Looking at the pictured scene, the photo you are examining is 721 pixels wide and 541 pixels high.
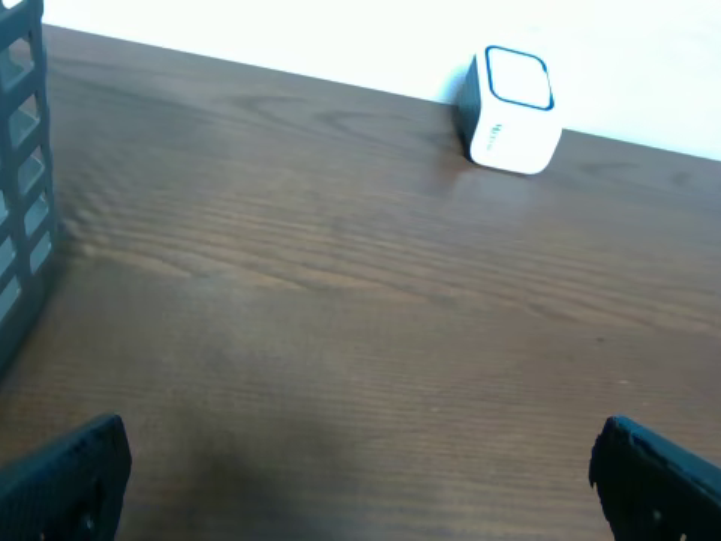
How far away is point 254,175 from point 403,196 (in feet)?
0.422

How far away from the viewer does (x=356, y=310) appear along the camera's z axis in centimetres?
31.8

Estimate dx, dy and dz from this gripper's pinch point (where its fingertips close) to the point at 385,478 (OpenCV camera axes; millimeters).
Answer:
(14, 69, 146)

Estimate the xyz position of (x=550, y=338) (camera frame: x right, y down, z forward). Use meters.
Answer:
(0.134, 0.048, 0.344)

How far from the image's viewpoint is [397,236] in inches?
15.12

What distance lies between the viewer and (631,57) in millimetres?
571

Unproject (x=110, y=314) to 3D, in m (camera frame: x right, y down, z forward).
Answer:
(-0.139, 0.025, 0.270)

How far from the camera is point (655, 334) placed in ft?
1.240

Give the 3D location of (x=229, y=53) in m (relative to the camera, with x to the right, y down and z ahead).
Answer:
(-0.146, -0.242, 0.540)

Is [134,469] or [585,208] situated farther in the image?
[585,208]

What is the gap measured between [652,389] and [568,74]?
0.403m

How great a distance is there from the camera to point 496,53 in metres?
0.506

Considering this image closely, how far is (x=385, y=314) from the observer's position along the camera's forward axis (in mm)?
322

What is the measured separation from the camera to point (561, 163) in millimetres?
559

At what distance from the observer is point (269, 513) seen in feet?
0.710

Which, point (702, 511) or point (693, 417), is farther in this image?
point (693, 417)

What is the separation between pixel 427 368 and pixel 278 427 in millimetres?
99

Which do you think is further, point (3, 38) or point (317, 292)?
point (317, 292)

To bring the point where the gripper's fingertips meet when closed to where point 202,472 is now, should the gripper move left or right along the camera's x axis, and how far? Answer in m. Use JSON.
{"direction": "left", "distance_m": 0.071}

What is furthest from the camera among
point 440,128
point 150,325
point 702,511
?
point 440,128

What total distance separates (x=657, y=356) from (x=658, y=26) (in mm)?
406

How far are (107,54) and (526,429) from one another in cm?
50.5

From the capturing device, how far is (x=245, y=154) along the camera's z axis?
1.362 ft

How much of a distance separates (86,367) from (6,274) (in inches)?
2.51

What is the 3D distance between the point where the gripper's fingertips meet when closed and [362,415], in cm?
17.4

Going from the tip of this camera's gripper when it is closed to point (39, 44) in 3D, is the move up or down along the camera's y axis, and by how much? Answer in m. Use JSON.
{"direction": "up", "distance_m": 0.121}

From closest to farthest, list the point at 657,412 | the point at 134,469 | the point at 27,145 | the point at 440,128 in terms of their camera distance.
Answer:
the point at 27,145 → the point at 134,469 → the point at 657,412 → the point at 440,128
